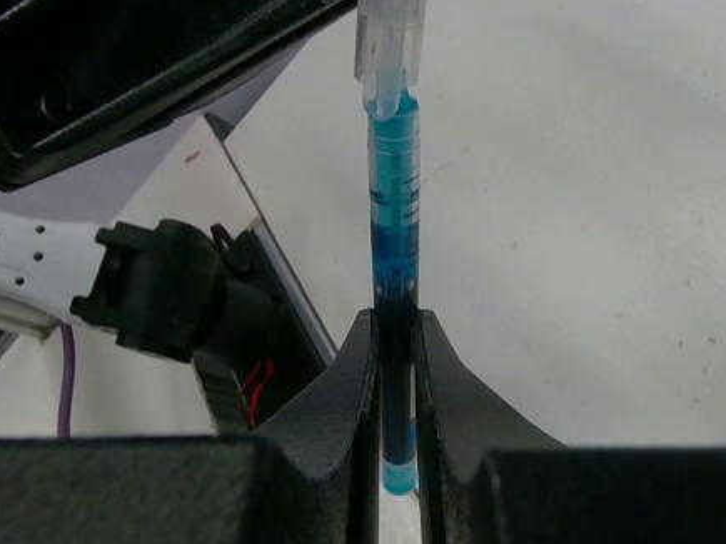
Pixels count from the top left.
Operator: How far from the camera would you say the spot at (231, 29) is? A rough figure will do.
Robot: Approximately 0.10 m.
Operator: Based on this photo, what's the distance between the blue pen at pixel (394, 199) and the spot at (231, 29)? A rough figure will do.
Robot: Around 0.04 m, point to point.
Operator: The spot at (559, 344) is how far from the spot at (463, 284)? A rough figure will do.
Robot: Looks like 0.08 m.
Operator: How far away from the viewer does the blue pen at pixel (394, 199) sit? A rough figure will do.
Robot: The depth is 0.12 m.
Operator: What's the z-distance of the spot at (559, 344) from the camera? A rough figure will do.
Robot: Roughly 0.38 m.
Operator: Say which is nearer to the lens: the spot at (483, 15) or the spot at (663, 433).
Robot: The spot at (663, 433) is closer.
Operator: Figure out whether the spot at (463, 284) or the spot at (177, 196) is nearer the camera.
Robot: The spot at (463, 284) sits closer.
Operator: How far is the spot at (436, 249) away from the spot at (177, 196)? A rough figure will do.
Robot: It's about 0.34 m.
